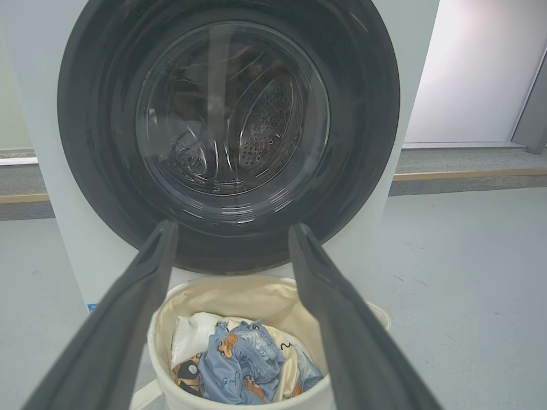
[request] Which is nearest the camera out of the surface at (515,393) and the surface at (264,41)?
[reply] surface at (264,41)
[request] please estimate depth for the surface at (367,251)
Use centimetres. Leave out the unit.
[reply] 61.3
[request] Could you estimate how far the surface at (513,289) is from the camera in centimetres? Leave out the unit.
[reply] 89.3
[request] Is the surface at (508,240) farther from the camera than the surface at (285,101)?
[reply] Yes
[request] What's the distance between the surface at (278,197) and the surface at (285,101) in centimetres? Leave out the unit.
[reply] 16.7
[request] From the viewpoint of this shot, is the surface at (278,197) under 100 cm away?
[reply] Yes
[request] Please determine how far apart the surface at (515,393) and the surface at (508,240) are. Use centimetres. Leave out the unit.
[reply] 71.3
